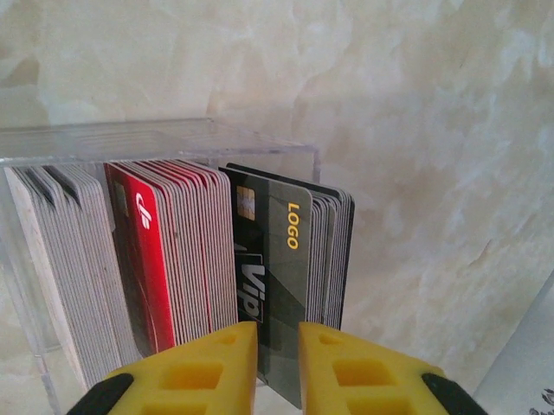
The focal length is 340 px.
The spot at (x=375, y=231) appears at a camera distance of 218 mm.
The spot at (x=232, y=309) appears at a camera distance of 117 mm.
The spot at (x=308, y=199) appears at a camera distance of 96 mm.
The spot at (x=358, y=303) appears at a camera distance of 237 mm.
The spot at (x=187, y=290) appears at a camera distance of 105 mm.
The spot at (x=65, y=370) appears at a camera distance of 173 mm.
